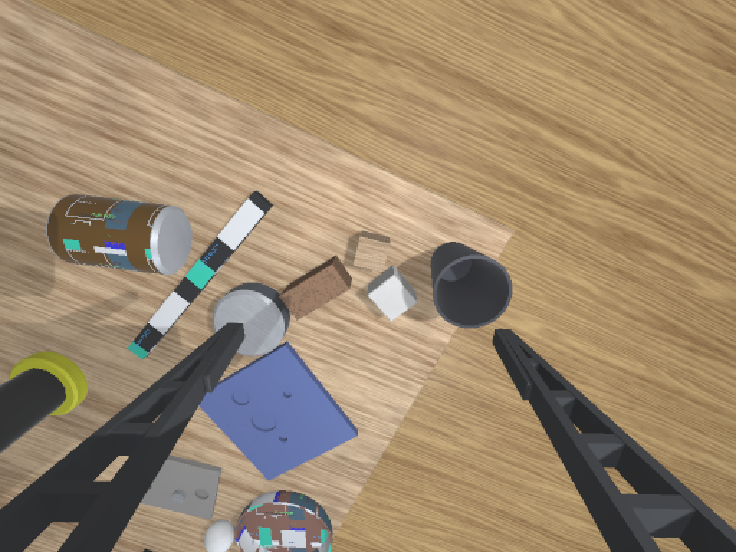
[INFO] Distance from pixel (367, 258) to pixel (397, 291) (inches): 1.9 inches
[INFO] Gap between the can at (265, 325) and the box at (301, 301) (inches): 0.5 inches
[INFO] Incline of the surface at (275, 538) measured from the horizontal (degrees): 0 deg
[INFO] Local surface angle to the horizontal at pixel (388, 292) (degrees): 1 deg
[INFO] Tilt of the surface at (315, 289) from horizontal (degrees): 0 deg
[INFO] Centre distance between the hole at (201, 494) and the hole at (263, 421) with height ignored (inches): 6.9 inches
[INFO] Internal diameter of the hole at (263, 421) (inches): 1.4 inches
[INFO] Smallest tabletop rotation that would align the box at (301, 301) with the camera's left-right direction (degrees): 32 deg
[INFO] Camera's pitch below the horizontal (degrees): 72 deg
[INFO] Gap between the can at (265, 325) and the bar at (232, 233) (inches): 1.0 inches
